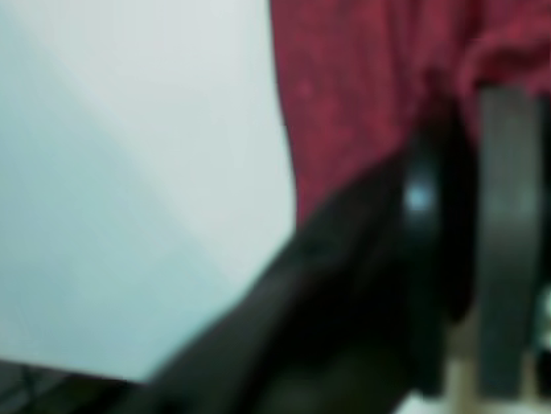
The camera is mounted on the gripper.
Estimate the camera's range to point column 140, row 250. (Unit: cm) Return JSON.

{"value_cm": 18.2}

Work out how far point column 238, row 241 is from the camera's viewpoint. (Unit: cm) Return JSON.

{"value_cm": 16.3}

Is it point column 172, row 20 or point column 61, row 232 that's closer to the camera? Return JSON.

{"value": "point column 172, row 20"}

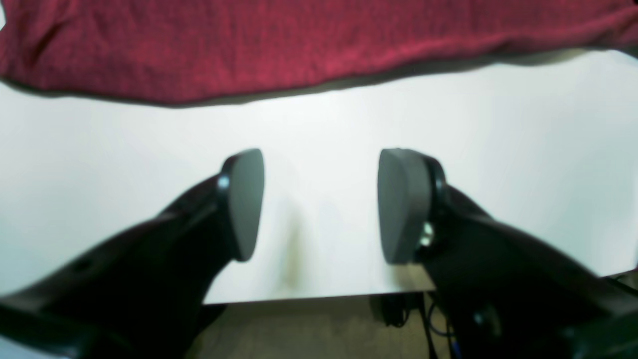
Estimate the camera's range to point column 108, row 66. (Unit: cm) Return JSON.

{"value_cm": 14.4}

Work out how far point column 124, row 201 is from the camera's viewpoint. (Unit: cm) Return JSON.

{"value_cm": 15.7}

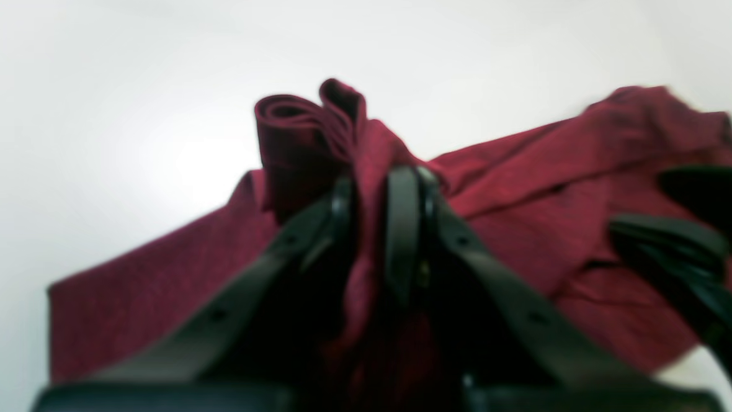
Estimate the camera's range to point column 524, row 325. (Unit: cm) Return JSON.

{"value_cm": 6.0}

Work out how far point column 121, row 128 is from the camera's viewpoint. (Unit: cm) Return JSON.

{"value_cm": 21.9}

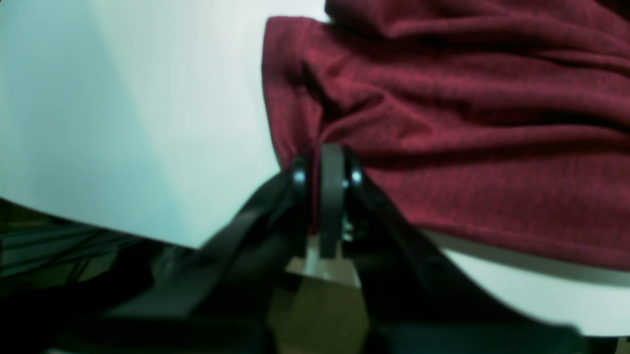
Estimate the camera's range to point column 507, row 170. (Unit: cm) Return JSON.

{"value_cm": 12.4}

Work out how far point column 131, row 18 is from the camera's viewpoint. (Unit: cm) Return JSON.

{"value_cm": 14.5}

